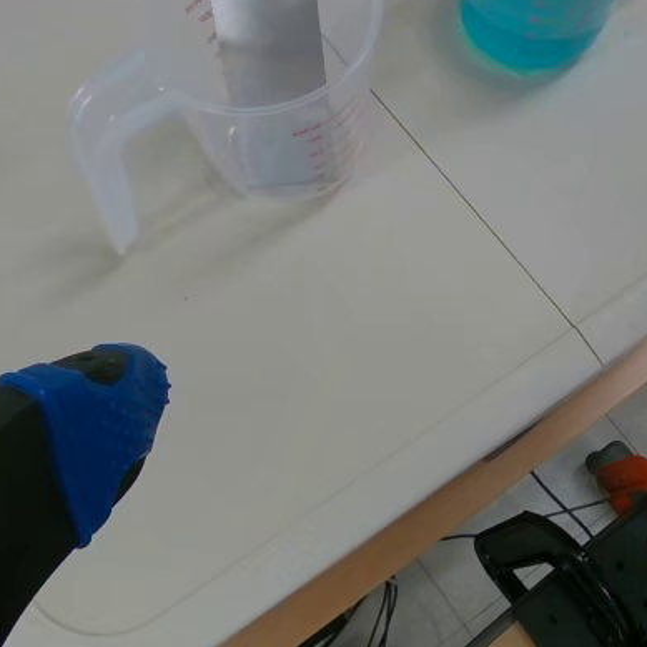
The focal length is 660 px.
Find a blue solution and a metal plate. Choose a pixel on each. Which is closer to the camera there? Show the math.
Blue solution: at (533, 9), depth ≈ 29.9 cm
Metal plate: at (256, 9), depth ≈ 25.9 cm
Depths: 25.9 < 29.9
Closer: metal plate
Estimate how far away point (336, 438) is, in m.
0.273
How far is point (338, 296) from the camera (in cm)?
29.4
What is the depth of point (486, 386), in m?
0.281
